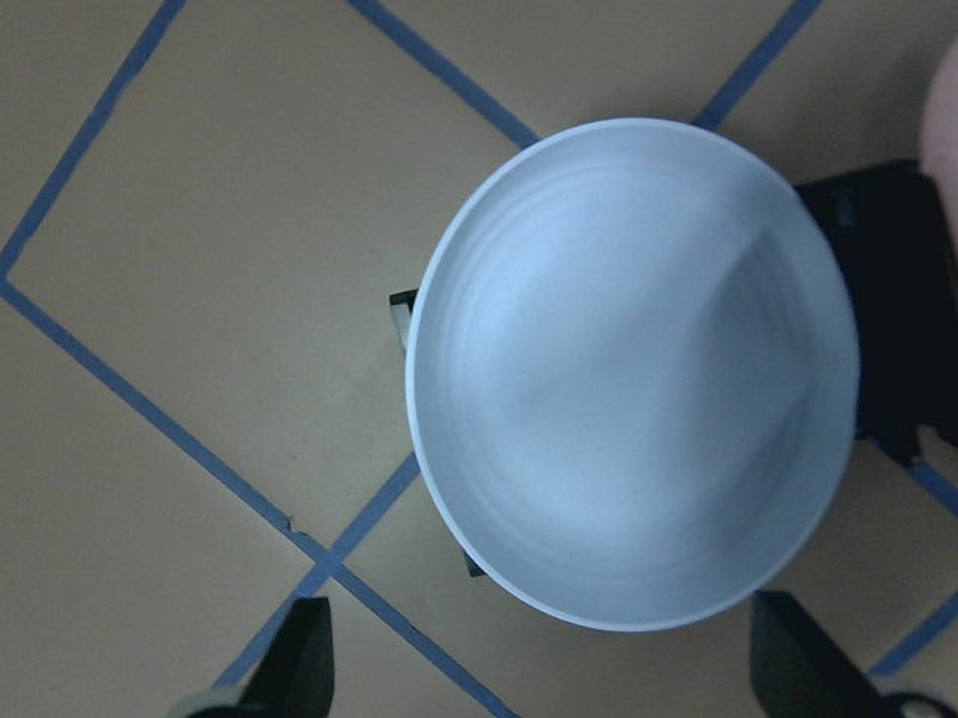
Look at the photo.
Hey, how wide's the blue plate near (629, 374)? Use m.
It's about 0.177 m across.

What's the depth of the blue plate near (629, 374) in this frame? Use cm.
Around 30.6 cm.

